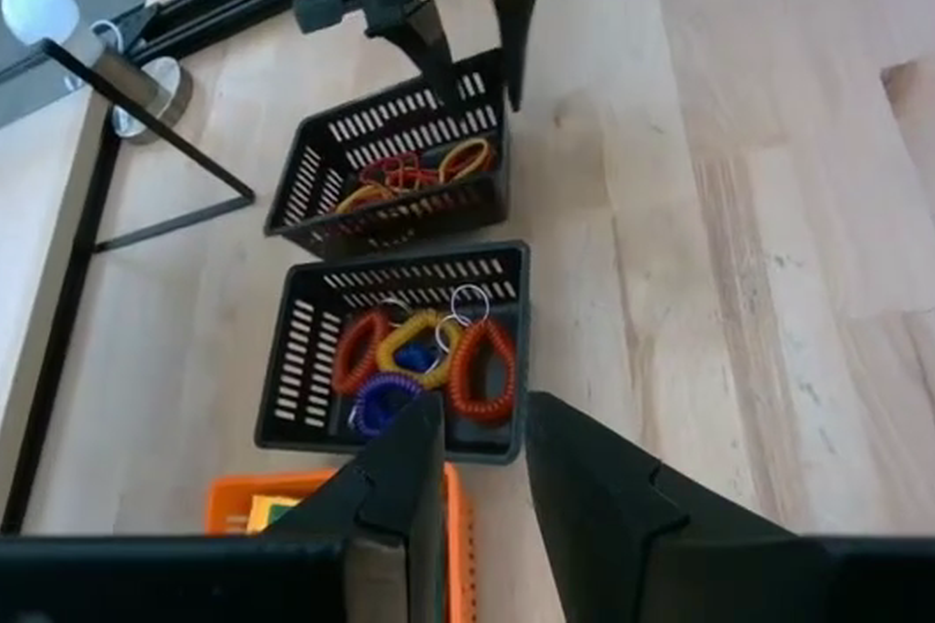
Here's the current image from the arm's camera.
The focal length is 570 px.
Would the gripper have to move left or right to meet the orange tray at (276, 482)? Reply in plain English.
To bring the tool in line with the orange tray, nudge it left.
Given the gripper's current pointing direction, how far ahead of the fingertips is the orange tray in millimetres? Reply in plain English.
Moving straight along its axis, the tool tip reaches the level of the orange tray after 158 millimeters.
How far must the jaws travel forward to reach the level of the purple coil in millimetres? Reply in plain English.
Moving straight along its axis, the tool tip reaches the level of the purple coil after 198 millimeters.
